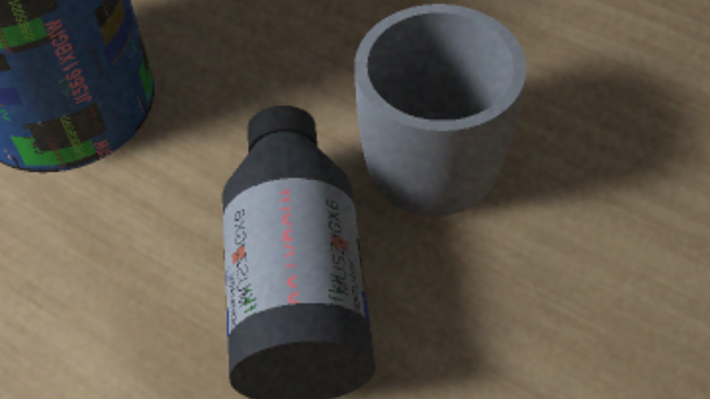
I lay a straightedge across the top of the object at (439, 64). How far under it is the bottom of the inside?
2.3 inches
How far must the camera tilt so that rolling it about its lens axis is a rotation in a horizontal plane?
35°
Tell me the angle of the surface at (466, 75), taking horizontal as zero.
87°
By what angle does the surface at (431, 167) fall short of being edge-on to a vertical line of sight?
2°
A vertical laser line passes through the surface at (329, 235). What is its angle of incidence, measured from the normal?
35°
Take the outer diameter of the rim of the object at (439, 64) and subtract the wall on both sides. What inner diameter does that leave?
2.3 inches
